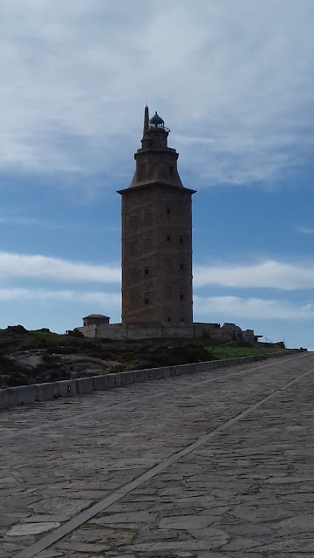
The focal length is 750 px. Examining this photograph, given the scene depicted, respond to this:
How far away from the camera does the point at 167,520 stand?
5457mm

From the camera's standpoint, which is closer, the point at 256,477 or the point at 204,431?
the point at 256,477

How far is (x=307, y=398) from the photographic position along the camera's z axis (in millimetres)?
16922

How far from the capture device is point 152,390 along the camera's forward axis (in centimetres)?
2173

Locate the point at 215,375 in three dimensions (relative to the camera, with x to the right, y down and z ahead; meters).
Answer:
(2.39, 3.91, 30.52)

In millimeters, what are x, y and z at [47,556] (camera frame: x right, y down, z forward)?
(-668, 1694, 4586)

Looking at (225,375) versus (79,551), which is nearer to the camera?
(79,551)

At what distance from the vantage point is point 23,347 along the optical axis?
4150 cm

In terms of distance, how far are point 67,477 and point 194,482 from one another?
1.30 metres

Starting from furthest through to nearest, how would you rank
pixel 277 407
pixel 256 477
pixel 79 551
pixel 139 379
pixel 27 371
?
pixel 27 371 → pixel 139 379 → pixel 277 407 → pixel 256 477 → pixel 79 551

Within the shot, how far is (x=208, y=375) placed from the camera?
30656mm

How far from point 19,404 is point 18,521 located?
36.8ft

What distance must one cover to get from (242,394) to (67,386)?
4.51 metres

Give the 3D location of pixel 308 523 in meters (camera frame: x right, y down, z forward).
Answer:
(1.05, 1.70, 5.21)

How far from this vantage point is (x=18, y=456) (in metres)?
8.95

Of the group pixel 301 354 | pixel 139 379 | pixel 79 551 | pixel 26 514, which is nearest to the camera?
pixel 79 551

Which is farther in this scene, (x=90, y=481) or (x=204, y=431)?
(x=204, y=431)

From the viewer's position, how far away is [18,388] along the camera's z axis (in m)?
16.6

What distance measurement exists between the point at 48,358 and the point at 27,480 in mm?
28660

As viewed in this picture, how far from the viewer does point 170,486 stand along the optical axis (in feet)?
22.3

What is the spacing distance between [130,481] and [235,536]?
2275 mm

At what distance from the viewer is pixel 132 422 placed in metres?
12.8

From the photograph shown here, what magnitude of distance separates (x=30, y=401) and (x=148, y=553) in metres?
12.8
